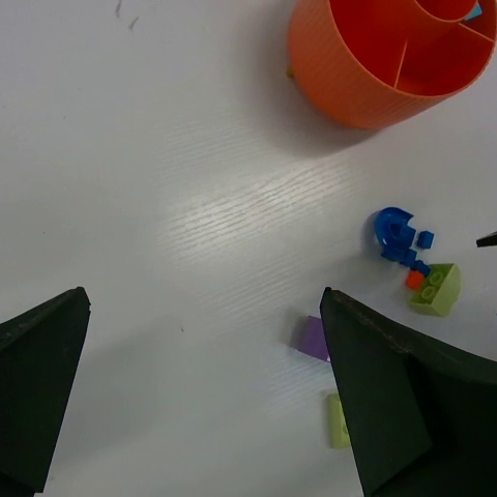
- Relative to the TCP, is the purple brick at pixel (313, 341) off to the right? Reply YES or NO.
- YES.
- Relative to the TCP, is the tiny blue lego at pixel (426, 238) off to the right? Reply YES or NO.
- YES.
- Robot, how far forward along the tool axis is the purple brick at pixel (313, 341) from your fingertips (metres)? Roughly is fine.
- About 0.07 meters along the axis.
